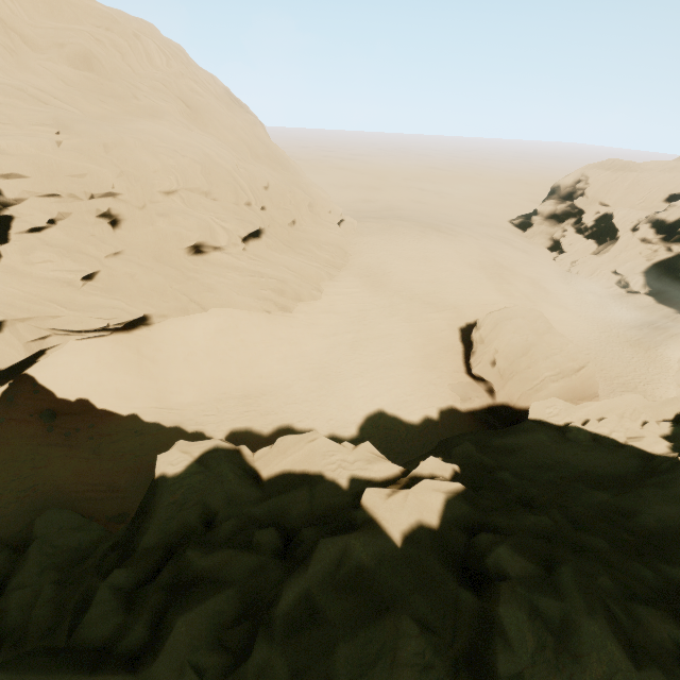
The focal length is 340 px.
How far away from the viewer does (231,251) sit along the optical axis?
26.9 metres

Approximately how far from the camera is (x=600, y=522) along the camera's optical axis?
866cm

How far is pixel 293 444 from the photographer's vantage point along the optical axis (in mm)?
8852

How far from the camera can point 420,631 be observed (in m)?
4.80

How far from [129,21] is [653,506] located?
41765 millimetres

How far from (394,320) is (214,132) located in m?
22.5

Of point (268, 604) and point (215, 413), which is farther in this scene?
point (215, 413)

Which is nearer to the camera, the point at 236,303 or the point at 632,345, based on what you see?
the point at 236,303

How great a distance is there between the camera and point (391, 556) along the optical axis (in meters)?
5.27

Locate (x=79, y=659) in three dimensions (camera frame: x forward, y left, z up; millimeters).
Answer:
(4957, 3803, -4655)

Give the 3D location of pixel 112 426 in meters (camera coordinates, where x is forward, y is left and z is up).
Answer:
(19.06, 12.78, -4.85)

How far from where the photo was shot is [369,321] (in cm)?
3011

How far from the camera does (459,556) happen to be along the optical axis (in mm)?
6027

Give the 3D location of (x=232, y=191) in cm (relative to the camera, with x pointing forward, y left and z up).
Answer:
(2648, 840, 1155)

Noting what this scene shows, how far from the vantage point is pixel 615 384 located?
3070 centimetres

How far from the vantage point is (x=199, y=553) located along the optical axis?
21.3ft

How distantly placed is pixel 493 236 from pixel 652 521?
62.9 meters

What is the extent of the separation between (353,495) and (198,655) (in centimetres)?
372

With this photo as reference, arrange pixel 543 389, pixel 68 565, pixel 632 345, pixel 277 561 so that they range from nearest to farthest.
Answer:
pixel 277 561 → pixel 68 565 → pixel 543 389 → pixel 632 345

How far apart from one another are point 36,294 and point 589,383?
1445 inches

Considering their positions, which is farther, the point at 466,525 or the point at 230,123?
the point at 230,123

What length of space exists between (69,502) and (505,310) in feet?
99.2

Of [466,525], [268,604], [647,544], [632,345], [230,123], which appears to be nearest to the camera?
[268,604]
